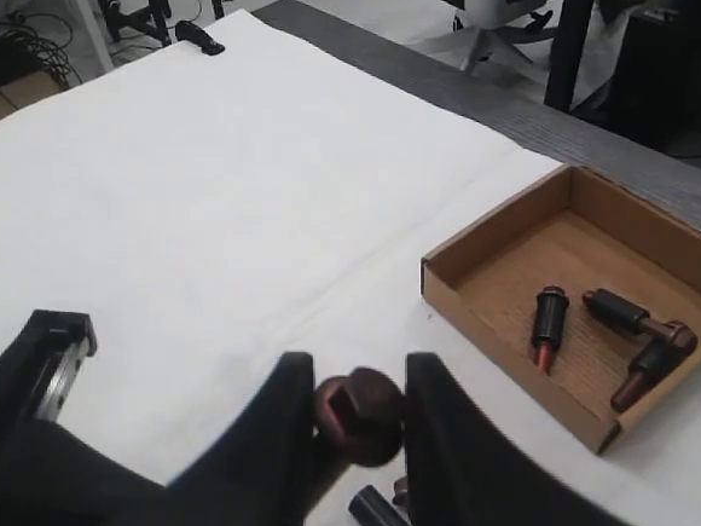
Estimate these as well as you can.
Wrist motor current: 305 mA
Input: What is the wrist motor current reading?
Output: 305 mA
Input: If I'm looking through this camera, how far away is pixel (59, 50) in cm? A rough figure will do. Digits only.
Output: 188
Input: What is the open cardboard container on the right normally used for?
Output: It is used for holding or carrying things.
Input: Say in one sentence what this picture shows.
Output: A dark gripper holds a reddish-brown part above a white-covered table, with an open cardboard box of similar parts to the right.
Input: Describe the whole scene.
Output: A table covered in white material fills most of the view, with a dark gripper in front gripping a reddish-brown part. On the right, an open cardboard box holds several black and reddish-brown pieces. Beyond the table there are cables, furniture legs and the base of a chair on a pale floor.
